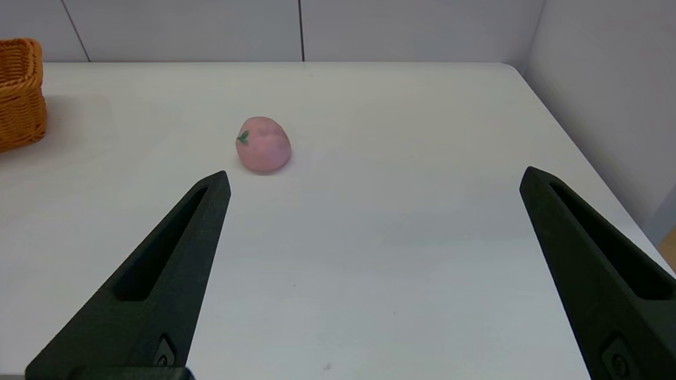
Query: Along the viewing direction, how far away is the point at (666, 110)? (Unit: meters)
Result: Approx. 0.366 meters
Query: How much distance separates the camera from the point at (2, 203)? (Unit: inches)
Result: Approx. 15.6 inches
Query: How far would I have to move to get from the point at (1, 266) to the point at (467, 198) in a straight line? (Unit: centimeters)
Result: Approx. 43.1 centimeters
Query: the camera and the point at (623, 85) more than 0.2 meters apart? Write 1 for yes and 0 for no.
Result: 1
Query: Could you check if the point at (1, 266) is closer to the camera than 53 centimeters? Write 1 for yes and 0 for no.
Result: 1
